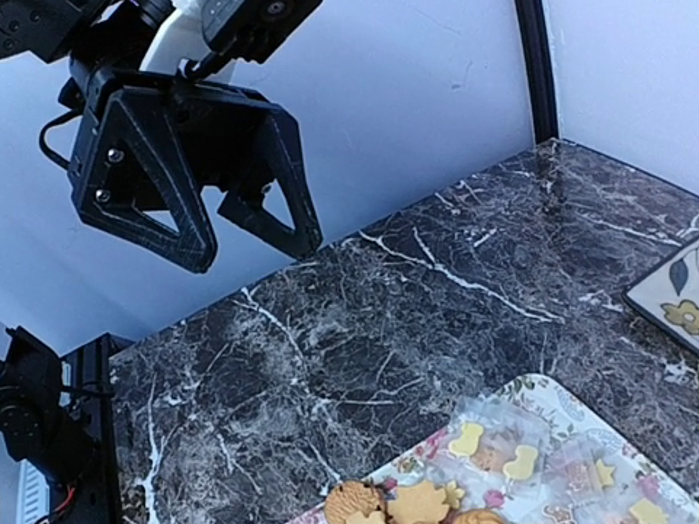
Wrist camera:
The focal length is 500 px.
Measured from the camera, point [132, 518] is 36 cm away.
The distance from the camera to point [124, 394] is 49 cm.
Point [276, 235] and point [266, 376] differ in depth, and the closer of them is point [276, 235].
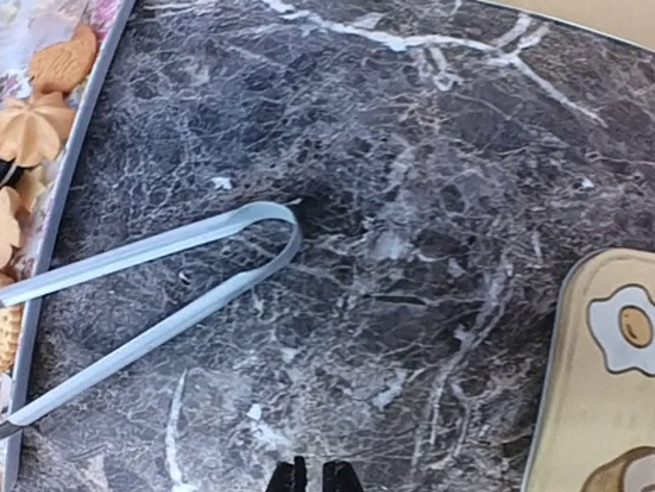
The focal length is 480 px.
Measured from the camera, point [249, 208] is 15 cm away.
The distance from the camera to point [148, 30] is 21 cm.
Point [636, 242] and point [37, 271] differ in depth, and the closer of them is point [636, 242].
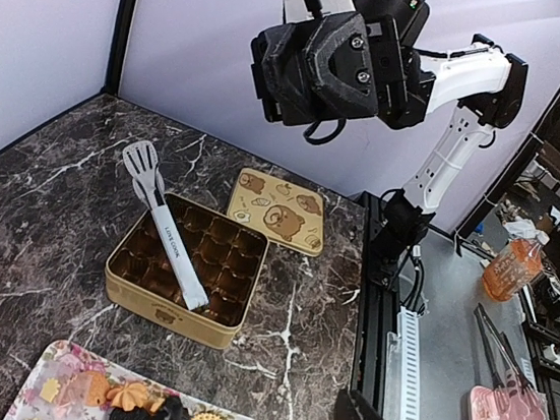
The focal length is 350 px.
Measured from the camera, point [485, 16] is 57 cm away.
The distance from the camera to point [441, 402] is 47 cm.
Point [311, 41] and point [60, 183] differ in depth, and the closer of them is point [311, 41].
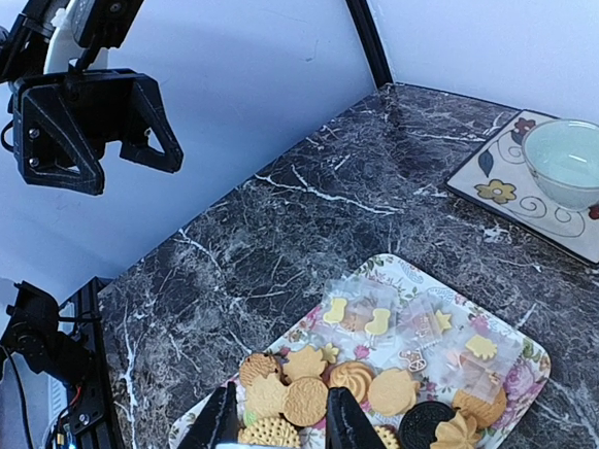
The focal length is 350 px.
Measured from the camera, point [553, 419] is 19 cm away.
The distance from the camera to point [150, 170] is 56 cm.
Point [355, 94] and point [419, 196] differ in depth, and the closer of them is point [419, 196].
